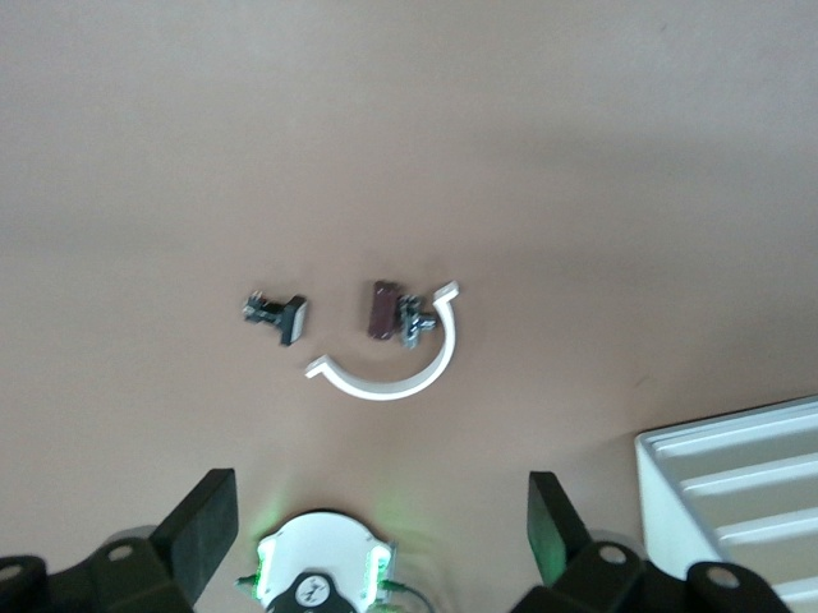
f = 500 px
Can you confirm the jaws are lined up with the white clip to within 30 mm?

No.

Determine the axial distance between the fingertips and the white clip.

420 mm.

